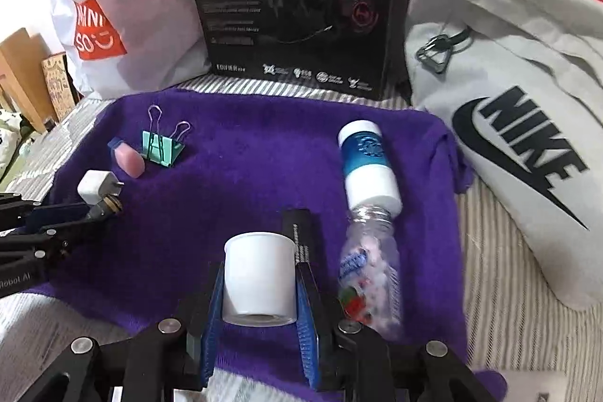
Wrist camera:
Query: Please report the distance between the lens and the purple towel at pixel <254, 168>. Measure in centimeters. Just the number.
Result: 24.2
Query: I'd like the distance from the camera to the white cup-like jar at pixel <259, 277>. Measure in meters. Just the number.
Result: 0.100
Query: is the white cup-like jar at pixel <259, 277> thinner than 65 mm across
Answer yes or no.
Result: Yes.
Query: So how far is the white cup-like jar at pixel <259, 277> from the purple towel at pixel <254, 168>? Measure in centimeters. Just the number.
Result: 15.2
